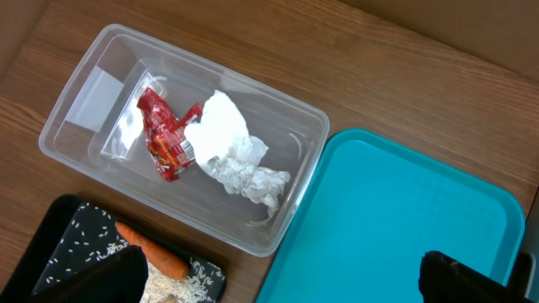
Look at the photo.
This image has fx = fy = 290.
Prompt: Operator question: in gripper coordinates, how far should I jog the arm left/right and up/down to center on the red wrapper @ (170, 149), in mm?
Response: Left: 163 mm; down: 93 mm

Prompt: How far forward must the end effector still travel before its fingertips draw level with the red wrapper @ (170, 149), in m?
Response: 0.303 m

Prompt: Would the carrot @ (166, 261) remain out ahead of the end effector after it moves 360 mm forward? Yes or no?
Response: No

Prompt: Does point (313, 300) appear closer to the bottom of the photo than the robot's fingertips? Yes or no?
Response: Yes

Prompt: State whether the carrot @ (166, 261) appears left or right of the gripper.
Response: Left

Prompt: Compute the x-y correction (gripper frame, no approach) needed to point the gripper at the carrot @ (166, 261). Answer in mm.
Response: Left: 165 mm; down: 230 mm

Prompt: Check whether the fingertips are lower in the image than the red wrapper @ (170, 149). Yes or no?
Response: Yes

